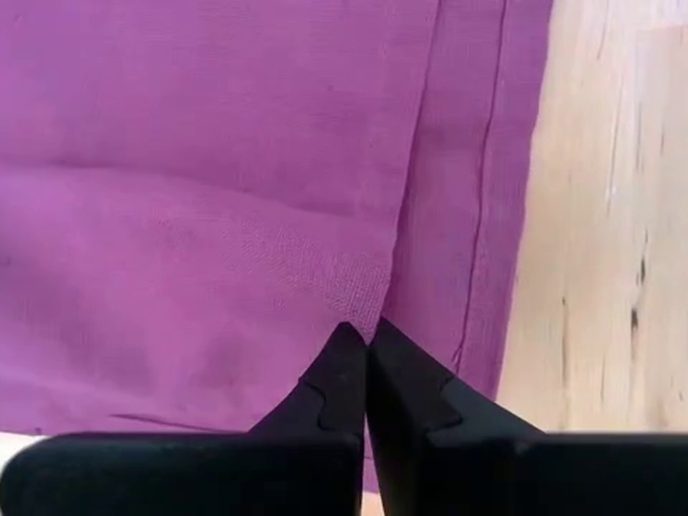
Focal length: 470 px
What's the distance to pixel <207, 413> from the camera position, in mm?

151

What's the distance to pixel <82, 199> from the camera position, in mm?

145

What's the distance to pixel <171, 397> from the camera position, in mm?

154

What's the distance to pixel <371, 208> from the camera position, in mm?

135

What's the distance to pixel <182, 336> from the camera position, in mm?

149

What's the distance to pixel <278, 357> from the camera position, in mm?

141

